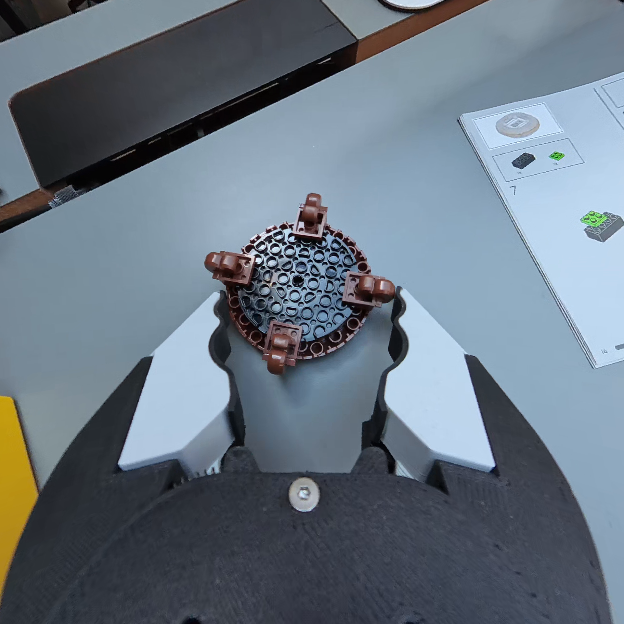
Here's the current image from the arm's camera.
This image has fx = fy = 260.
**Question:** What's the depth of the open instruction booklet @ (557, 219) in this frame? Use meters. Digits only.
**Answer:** 0.160

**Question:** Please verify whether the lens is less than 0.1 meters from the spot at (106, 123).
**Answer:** no

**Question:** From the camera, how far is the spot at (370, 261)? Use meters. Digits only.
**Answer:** 0.157

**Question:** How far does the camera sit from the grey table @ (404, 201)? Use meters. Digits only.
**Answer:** 0.167

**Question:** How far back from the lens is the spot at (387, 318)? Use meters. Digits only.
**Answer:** 0.147

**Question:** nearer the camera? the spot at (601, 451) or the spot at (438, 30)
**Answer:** spot at (601, 451)

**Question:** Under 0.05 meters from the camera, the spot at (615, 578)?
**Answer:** no

